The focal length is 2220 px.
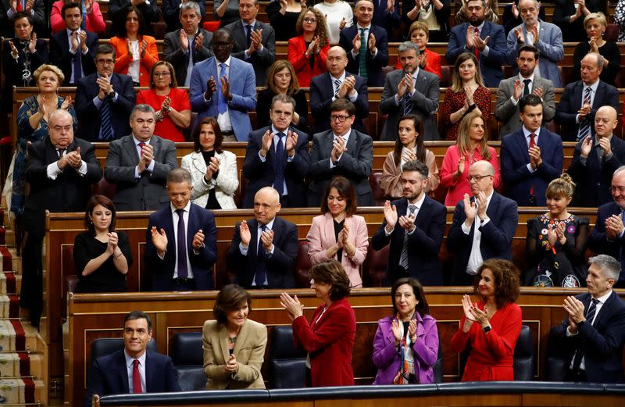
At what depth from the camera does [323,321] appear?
9.35m

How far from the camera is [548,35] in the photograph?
52.2 feet

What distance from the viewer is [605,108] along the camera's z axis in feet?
42.7

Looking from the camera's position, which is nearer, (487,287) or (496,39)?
(487,287)

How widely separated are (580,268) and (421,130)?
1.74m

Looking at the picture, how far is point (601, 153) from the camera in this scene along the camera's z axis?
13.0 m

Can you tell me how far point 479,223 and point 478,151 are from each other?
1.74 metres

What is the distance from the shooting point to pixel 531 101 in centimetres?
1312

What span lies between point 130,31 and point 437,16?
317 centimetres

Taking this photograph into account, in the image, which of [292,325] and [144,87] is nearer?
[292,325]

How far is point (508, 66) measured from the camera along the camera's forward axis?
1656 cm

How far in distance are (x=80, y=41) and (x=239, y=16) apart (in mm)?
1865

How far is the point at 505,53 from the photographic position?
15578 millimetres

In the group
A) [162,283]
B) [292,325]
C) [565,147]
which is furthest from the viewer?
[565,147]

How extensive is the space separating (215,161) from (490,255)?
1.77m

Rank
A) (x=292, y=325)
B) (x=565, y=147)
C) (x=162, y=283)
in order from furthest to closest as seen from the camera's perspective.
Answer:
1. (x=565, y=147)
2. (x=162, y=283)
3. (x=292, y=325)

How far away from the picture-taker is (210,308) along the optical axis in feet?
34.3

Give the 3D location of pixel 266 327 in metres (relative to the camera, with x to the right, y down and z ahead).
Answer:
(-0.21, 0.56, 9.99)

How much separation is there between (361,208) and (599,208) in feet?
4.34

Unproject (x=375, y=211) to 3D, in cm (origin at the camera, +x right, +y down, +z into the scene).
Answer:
(34, 4, 1206)

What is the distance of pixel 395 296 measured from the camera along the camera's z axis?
9.75 metres

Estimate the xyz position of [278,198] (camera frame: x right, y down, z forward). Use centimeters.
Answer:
(-17, -3, 1116)
